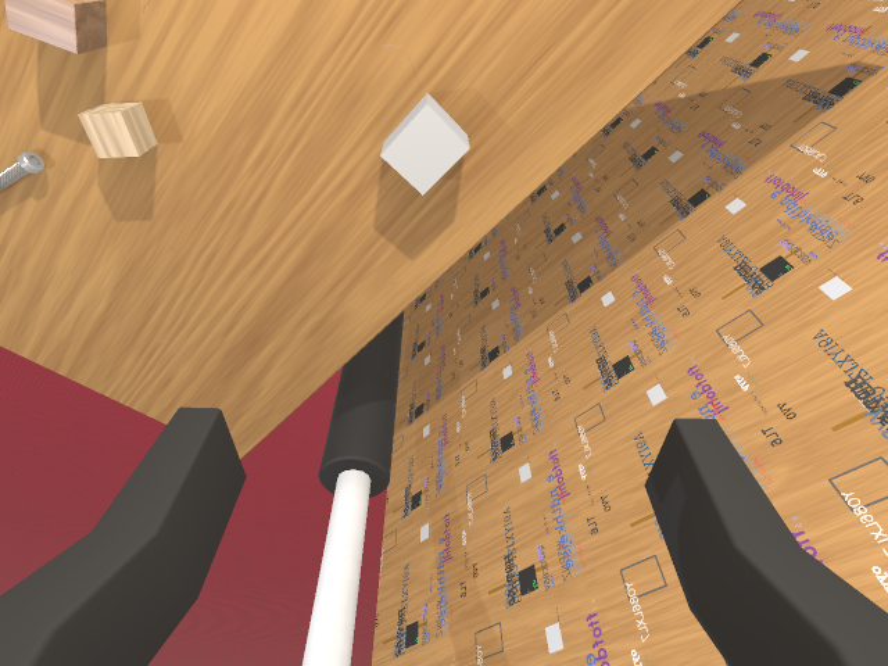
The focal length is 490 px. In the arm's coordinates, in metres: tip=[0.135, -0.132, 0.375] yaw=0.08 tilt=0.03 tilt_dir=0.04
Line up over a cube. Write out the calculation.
Cube: at (118, 129)
Spot straight below the gripper: (437, 100)
Error right in the image ≈ -0.226 m
Error up in the image ≈ -0.016 m
Image right, in the arm's axes = (cos(yaw), sin(yaw)) = (cos(0.08), sin(0.08)) = (0.997, 0.080)
Image up, in the arm's axes = (-sin(yaw), cos(yaw)) = (-0.080, 0.997)
Move = error right · image right + error up · image up = -0.226 · (0.997, 0.080) + (-0.016) · (-0.080, 0.997) = (-0.224, -0.034) m
New position = tip + move = (0.135, -0.132) + (-0.224, -0.034) = (-0.089, -0.166) m
Distance to move = √((-0.224)² + (-0.034)²) = 0.227 m
Already lined up (within 0.02 m)? 0.227 ≥ 0.02, so no
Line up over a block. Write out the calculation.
Block: at (425, 144)
Spot straight below the gripper: (437, 100)
Error right in the image ≈ -0.009 m
Error up in the image ≈ -0.021 m
Image right, in the arm's axes = (cos(yaw), sin(yaw)) = (cos(0.08), sin(0.08)) = (0.997, 0.080)
Image up, in the arm's axes = (-sin(yaw), cos(yaw)) = (-0.080, 0.997)
Move = error right · image right + error up · image up = -0.009 · (0.997, 0.080) + (-0.021) · (-0.080, 0.997) = (-0.007, -0.022) m
New position = tip + move = (0.135, -0.132) + (-0.007, -0.022) = (0.128, -0.154) m
Distance to move = √((-0.007)² + (-0.022)²) = 0.023 m
Already lined up (within 0.02 m)? 0.023 ≥ 0.02, so no
